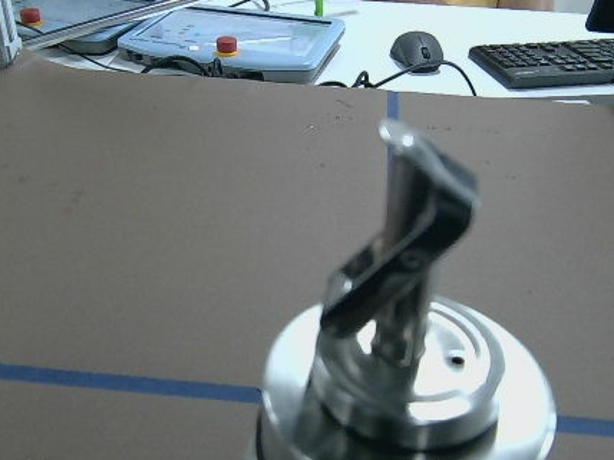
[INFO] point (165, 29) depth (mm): 1003
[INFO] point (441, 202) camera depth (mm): 106
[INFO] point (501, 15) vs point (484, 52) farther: point (501, 15)
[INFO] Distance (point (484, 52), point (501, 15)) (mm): 259
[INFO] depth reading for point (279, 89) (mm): 643
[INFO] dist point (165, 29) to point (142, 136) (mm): 514
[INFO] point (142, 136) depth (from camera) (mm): 548
